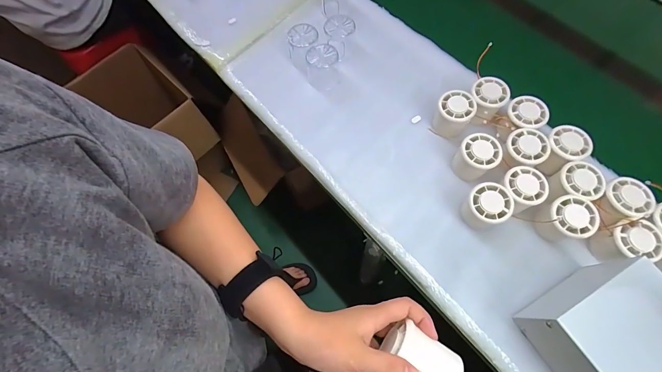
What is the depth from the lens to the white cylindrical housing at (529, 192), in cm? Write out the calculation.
Opposite edges: (519, 165), (533, 206)
True size across the line of sight ~ 6.1 cm
Size in pixels = sqrt((533 - 519)**2 + (206 - 165)**2) = 43 px
Focal length ~ 320 px
Distance from the camera = focal length * true size / size in pixels = 320 * 6.1 / 43 = 45.4 cm
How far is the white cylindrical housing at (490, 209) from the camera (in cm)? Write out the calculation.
Opposite edges: (460, 207), (514, 207)
True size across the line of sight ~ 7.6 cm
Size in pixels = 514 - 460 = 54 px
Distance from the camera = focal length * true size / size in pixels = 320 * 7.6 / 54 = 45.0 cm
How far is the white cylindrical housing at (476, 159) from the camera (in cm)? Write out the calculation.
Opposite edges: (452, 170), (497, 140)
True size across the line of sight ~ 8.2 cm
Size in pixels = sqrt((497 - 452)**2 + (170 - 140)**2) = 54 px
Distance from the camera = focal length * true size / size in pixels = 320 * 8.2 / 54 = 48.6 cm
